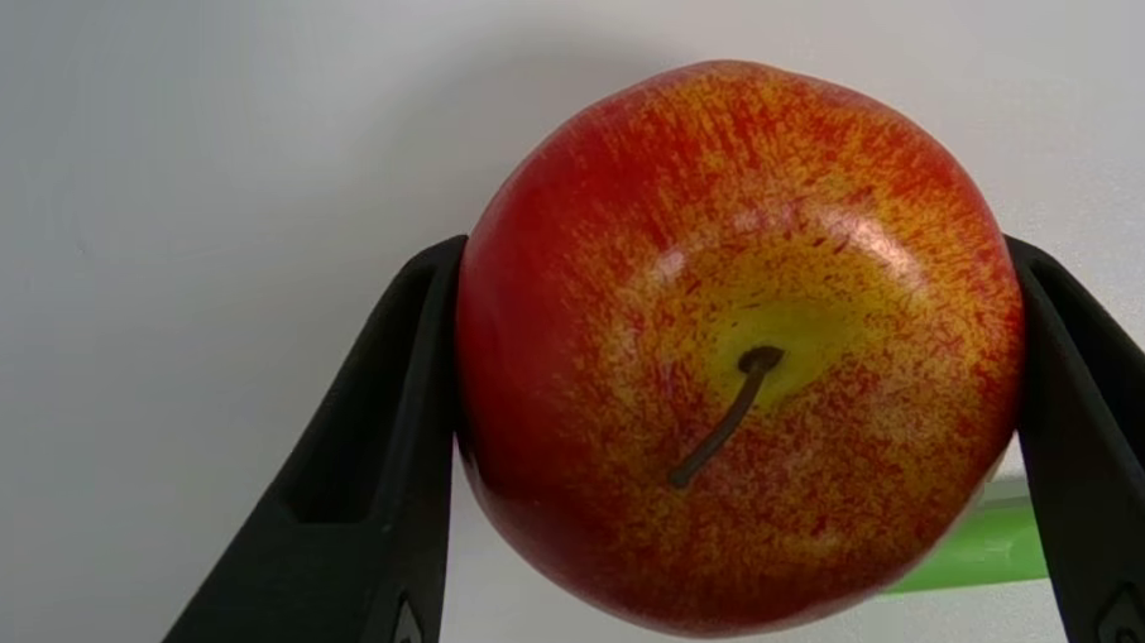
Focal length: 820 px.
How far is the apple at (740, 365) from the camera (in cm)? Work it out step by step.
Actual span ≈ 6.6 cm
Endpoints: (721, 60), (758, 630)
Apparent span = sqrt((758 - 721)^2 + (630 - 60)^2) = 571 px
Distance from the camera = focal length * actual span / apparent span = 820 * 6.6 / 571 = 9.5 cm
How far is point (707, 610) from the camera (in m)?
0.093
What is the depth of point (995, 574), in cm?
15.8
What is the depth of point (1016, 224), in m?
0.162
